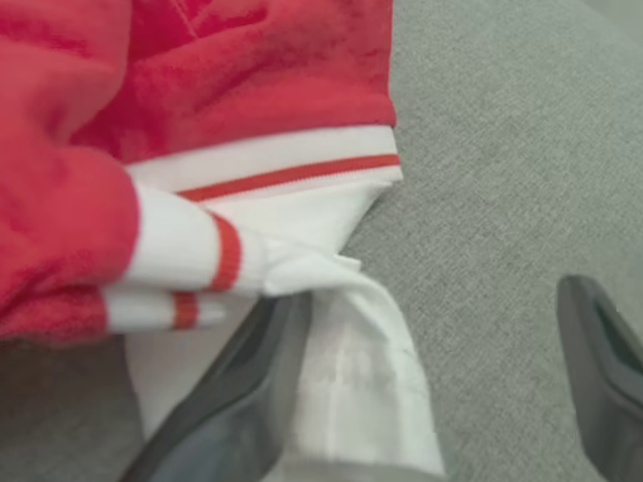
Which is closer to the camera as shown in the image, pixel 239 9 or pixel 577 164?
pixel 239 9

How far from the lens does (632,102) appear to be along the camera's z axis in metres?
0.322

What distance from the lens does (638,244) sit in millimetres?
235

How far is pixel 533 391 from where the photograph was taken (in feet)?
0.551

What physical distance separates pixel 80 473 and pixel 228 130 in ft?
0.269

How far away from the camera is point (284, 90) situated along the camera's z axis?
16.2cm

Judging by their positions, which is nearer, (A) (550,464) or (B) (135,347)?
(B) (135,347)

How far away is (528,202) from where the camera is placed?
0.732 ft

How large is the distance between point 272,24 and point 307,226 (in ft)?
0.165

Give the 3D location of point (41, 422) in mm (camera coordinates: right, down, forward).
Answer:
(-51, 34, 120)

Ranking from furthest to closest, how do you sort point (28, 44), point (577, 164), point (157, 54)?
point (577, 164)
point (157, 54)
point (28, 44)

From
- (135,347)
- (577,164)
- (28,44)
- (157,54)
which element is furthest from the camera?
(577,164)

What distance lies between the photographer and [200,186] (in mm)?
151

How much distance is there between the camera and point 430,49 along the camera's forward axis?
0.895ft

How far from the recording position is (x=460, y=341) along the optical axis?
0.169 m

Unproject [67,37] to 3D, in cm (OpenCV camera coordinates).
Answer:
(-4.2, -3.4, 11.1)

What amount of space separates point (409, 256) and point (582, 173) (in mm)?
115

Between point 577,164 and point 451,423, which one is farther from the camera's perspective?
point 577,164

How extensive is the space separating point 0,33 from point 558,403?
6.16 inches

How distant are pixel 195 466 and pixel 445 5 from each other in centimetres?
29.1

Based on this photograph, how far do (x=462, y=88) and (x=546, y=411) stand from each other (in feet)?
0.484

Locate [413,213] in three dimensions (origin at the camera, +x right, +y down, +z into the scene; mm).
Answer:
(30, -9, 195)

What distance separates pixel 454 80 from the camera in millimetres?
263
